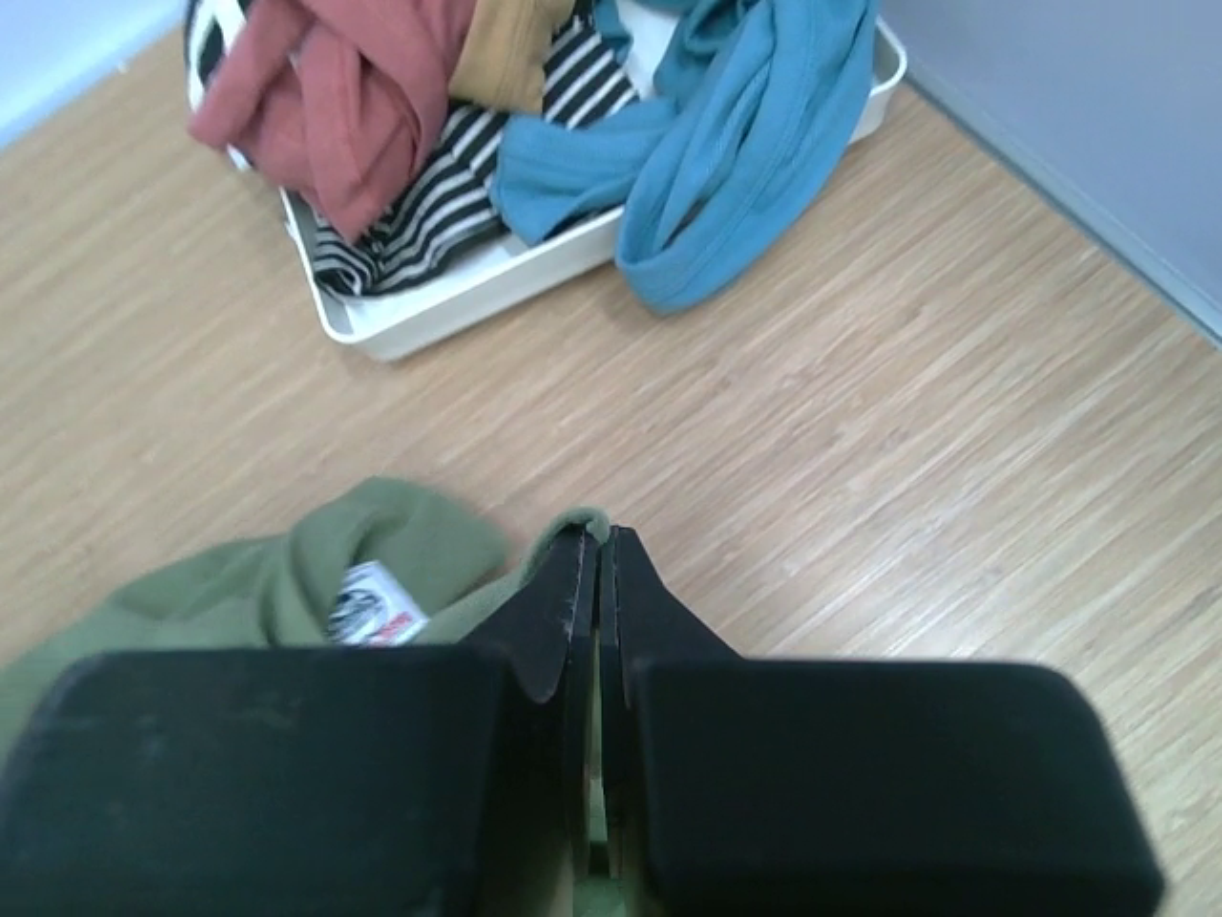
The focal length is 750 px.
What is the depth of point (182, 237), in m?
0.430
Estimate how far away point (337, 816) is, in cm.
3.1
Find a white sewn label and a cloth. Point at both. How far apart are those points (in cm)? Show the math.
White sewn label: pixel (375, 612), depth ≈ 32.3 cm
Cloth: pixel (329, 86), depth ≈ 29.0 cm
Gap across the image ≈ 21.2 cm
Depth gap = 32.3 - 29.0 = 3.3 cm
Distance = sqrt(gap across the image^2 + depth gap^2) = sqrt(21.2^2 + 3.3^2) = 21.5 cm
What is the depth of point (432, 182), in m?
0.340
